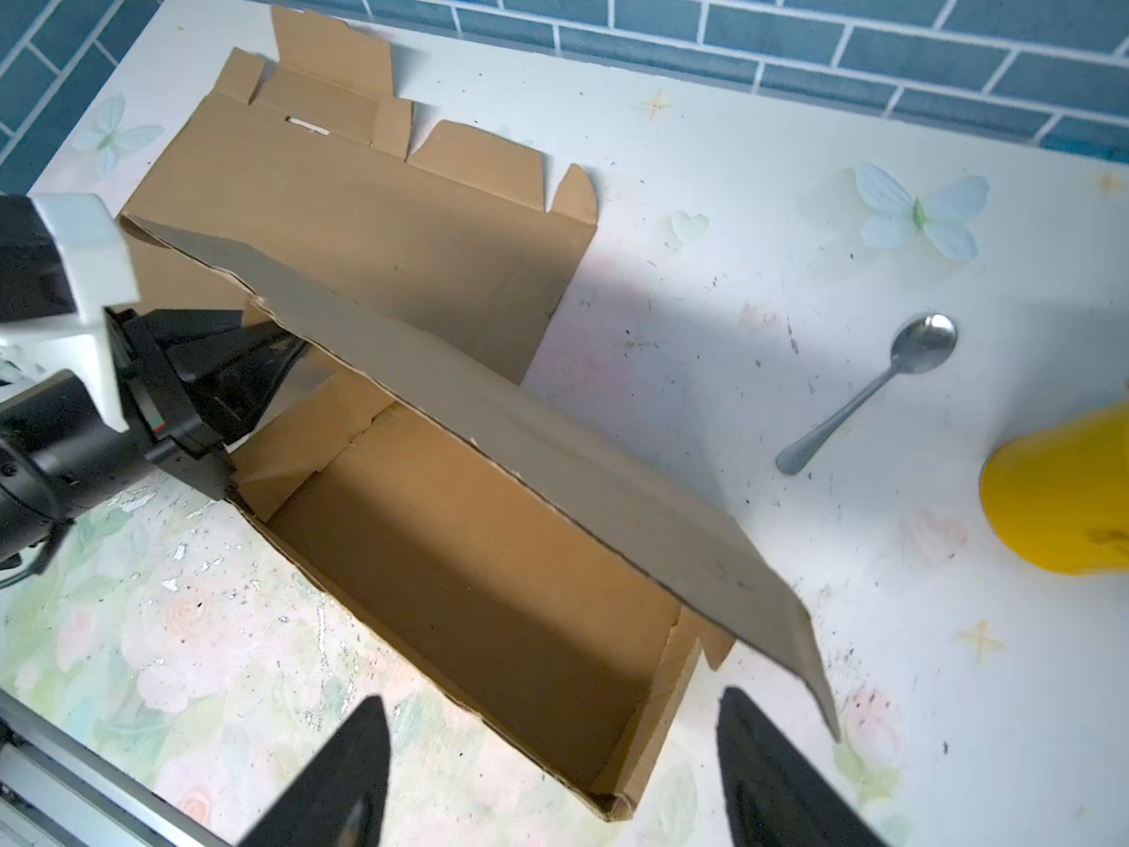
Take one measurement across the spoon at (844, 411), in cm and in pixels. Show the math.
Physical size ≈ 16.5 cm
Edge pixels: (778, 469), (951, 320)
Size in pixels = √((951 − 778)² + (469 − 320)²) = 228 px
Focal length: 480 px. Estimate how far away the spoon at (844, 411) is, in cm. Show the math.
Depth = focal length × physical size ÷ size in pixels = 480 × 16.5 ÷ 228 = 34.7 cm
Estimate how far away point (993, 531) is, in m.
0.33
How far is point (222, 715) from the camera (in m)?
0.36
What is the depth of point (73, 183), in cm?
53.8
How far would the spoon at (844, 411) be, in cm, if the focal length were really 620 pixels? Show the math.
Depth = focal length × physical size ÷ size in pixels = 620 × 16.5 ÷ 228 = 44.9 cm
